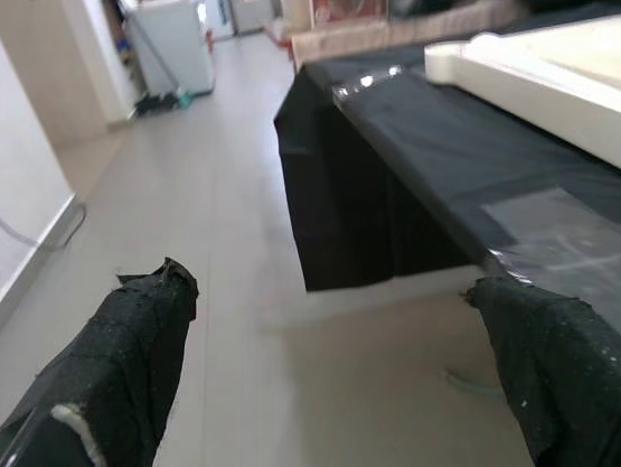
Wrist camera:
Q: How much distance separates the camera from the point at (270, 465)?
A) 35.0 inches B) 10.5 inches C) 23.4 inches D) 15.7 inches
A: A) 35.0 inches
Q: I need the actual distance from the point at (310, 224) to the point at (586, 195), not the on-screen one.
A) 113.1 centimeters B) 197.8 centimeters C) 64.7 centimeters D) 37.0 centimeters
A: C) 64.7 centimeters
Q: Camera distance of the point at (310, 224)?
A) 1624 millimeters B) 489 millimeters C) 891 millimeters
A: C) 891 millimeters
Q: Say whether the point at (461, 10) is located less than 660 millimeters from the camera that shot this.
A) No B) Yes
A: A) No
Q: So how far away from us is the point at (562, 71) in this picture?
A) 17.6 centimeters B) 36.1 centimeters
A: B) 36.1 centimeters
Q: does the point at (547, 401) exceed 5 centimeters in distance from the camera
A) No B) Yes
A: B) Yes
